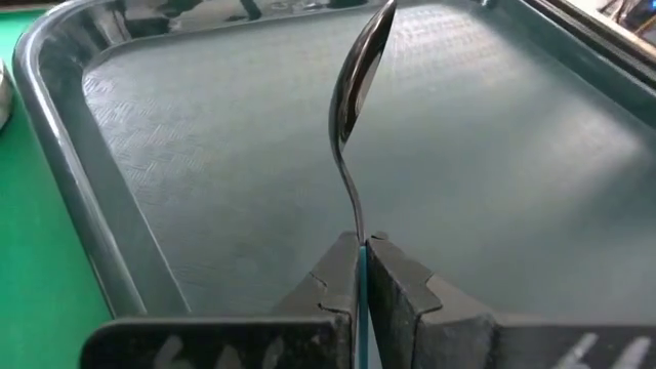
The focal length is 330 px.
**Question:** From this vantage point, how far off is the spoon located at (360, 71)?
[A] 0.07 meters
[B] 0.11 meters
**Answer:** [B]

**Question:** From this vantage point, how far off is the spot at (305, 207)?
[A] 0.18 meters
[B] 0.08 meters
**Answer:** [A]

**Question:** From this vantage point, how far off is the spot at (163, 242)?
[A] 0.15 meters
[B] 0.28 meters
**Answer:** [A]

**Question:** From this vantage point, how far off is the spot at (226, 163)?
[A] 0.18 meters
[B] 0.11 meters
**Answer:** [A]

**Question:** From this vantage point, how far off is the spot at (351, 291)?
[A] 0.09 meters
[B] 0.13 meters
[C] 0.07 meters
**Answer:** [C]

